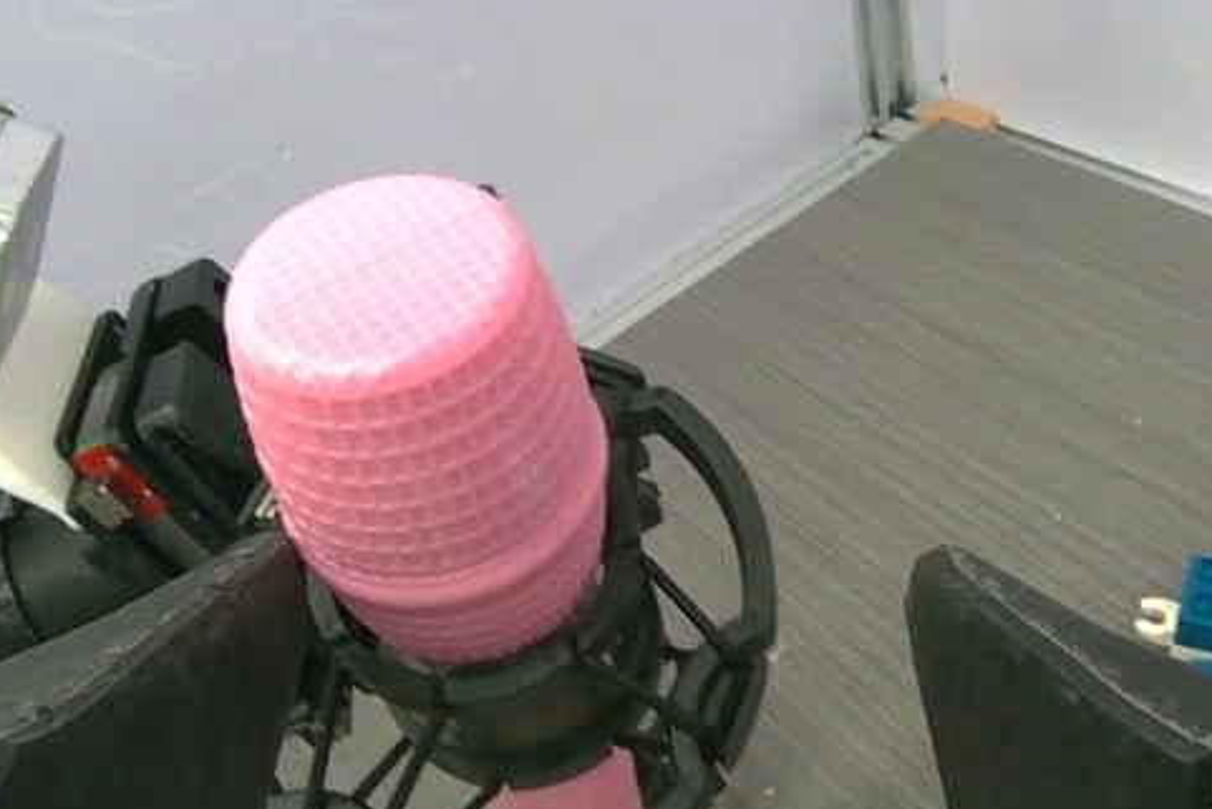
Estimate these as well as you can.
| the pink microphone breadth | 3.9 cm |
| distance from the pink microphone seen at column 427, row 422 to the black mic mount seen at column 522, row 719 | 6.8 cm |
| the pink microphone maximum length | 6.7 cm |
